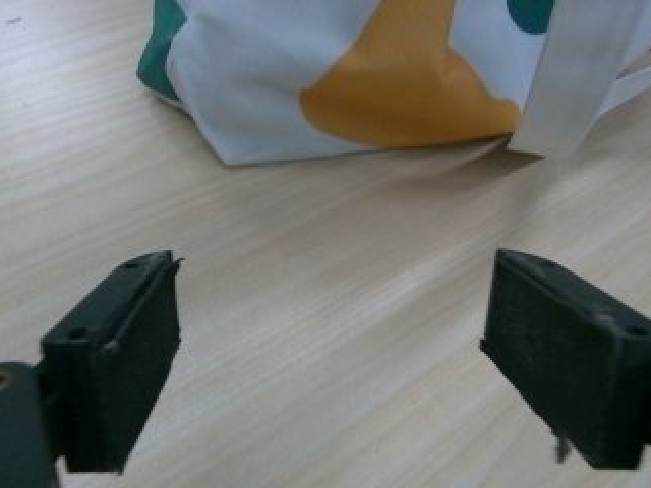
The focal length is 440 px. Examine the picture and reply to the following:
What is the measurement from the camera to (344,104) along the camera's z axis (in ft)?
0.615

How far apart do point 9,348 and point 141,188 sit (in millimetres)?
83

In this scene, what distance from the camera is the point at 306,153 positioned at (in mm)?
216

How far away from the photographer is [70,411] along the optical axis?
0.209 ft

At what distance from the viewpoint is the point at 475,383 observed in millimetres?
171

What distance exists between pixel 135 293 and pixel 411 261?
0.458 feet

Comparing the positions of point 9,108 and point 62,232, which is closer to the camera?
point 62,232

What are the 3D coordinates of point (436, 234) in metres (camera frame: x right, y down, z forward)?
(0.051, -0.004, 0.207)

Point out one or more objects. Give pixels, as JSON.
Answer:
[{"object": "white strap", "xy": [582, 70]}]

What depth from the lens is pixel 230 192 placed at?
202mm

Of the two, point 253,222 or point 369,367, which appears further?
point 253,222

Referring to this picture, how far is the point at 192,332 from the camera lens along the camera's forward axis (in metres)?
0.163

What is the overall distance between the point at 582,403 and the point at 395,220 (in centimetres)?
13.9

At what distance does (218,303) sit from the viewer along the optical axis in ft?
0.561

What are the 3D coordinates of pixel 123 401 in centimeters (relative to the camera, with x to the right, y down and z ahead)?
(-3.3, 2.6, 6.9)

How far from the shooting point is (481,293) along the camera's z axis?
7.60 inches

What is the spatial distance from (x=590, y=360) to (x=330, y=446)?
10.1 centimetres

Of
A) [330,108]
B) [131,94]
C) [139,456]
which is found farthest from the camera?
[131,94]
